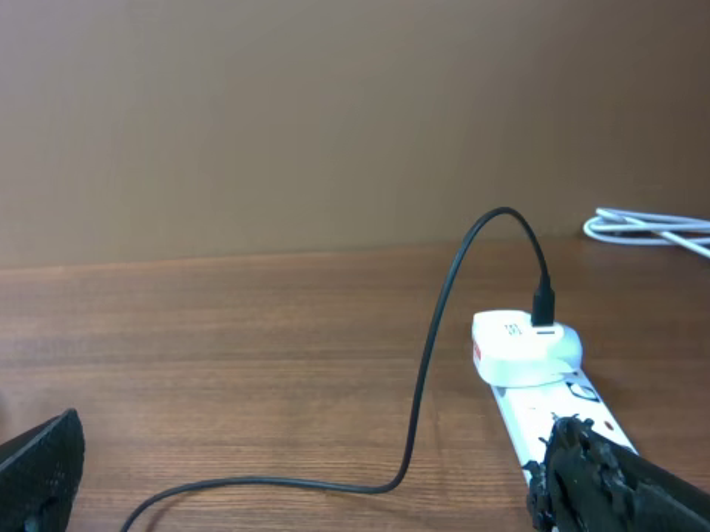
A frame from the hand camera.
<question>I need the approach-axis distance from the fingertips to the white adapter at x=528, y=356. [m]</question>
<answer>0.198m</answer>
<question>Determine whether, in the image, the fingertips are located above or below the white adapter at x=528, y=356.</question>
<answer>below</answer>
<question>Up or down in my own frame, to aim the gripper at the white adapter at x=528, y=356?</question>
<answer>down</answer>
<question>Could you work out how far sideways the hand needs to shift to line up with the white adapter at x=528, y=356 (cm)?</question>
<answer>right 14.3cm</answer>
